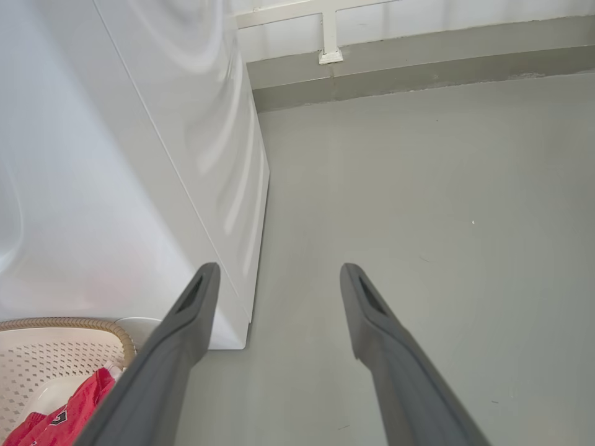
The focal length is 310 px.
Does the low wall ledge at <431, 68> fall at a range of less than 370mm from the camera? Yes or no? no
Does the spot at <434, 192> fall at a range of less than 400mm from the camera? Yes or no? no
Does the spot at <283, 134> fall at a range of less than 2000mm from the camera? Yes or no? yes
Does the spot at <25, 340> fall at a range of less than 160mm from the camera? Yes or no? no
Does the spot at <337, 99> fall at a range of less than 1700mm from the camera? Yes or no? yes
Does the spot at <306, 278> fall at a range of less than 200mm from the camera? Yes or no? no
